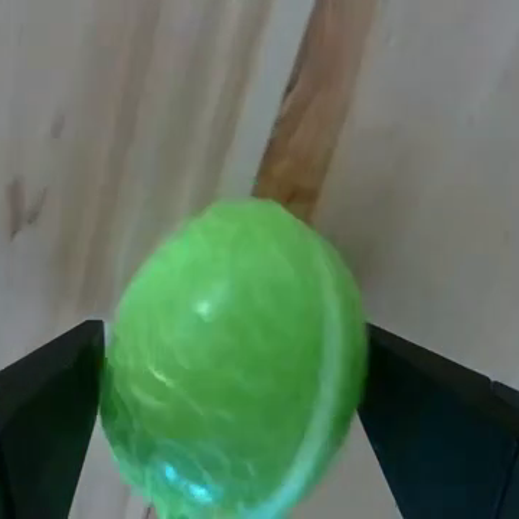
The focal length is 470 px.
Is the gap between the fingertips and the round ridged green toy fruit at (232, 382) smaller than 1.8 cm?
No.
